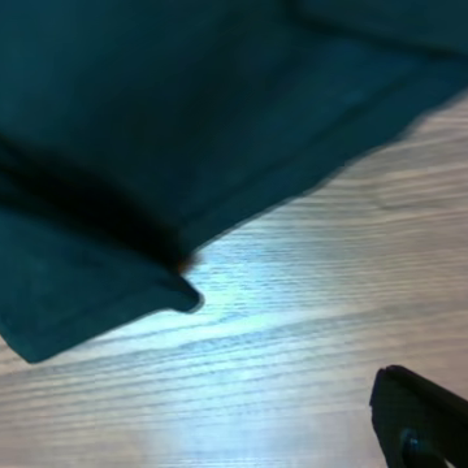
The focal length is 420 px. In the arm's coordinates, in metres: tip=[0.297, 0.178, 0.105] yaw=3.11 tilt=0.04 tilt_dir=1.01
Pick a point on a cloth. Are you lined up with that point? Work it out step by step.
Cloth: pixel (66, 134)
Spot straight below the gripper: (180, 195)
Gap right in the image ≈ -0.052 m
Gap up in the image ≈ 0.027 m
Image right, in the arm's axes = (cos(yaw), sin(yaw)) = (cos(3.11), sin(3.11)) = (-1.000, 0.032)
Image up, in the arm's axes = (-sin(yaw), cos(yaw)) = (-0.032, -1.000)
Move = gap right × image right + gap up × image up = -0.052 × (-1.000, 0.032) + 0.027 × (-0.032, -1.000) = (0.051, -0.029) m
New position = tip + move = (0.297, 0.178) + (0.051, -0.029) = (0.348, 0.149) m
Length of the move = √(0.051² + (-0.029)²) = 0.059 m
Lined up (within 0.02 m)? 0.059 ≥ 0.02, so no
